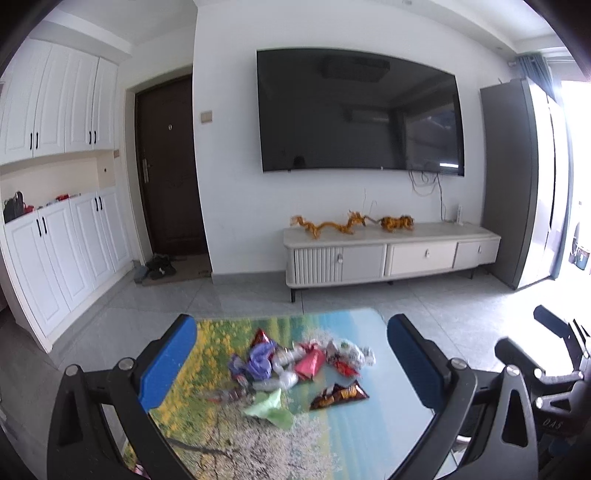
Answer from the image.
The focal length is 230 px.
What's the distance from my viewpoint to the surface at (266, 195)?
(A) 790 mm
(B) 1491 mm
(B)
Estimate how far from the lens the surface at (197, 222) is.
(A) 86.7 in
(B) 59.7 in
(A)
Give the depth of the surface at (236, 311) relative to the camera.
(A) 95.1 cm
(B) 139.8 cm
(B)
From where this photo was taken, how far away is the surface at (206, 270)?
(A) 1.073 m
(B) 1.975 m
(B)
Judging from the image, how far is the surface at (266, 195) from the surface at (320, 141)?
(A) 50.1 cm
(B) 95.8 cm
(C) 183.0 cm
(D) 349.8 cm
(A)
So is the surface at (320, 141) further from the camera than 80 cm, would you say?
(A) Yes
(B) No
(A)
